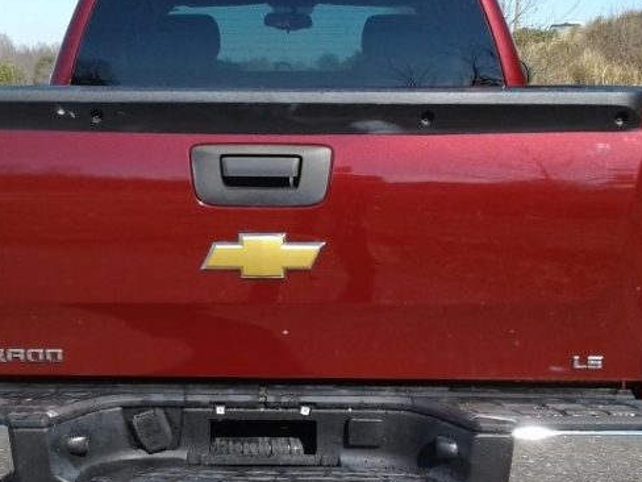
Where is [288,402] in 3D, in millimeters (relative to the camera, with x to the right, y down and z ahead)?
(-83, 412, 2798)

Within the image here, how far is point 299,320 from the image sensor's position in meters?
2.82

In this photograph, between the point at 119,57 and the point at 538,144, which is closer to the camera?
the point at 538,144

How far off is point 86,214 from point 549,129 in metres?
1.18

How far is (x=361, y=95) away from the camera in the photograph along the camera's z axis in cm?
277

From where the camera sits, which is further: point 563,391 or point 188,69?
point 188,69

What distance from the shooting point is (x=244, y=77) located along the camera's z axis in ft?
13.8

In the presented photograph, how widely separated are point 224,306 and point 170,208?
284 mm

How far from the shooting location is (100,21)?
426 cm

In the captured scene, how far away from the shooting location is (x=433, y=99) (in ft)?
9.06

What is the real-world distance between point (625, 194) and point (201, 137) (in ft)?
3.50

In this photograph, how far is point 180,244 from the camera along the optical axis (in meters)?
2.78

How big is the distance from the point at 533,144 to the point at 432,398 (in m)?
0.69

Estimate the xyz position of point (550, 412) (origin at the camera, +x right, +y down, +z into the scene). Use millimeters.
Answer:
(570, 428, 2753)

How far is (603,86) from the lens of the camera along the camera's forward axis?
292 cm

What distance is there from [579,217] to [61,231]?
1306 mm

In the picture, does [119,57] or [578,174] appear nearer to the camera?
[578,174]

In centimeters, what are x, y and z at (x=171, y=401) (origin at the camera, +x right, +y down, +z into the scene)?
(-38, 41, 279)

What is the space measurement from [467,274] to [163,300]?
777mm

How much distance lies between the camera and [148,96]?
276cm

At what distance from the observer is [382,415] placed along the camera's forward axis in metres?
2.79
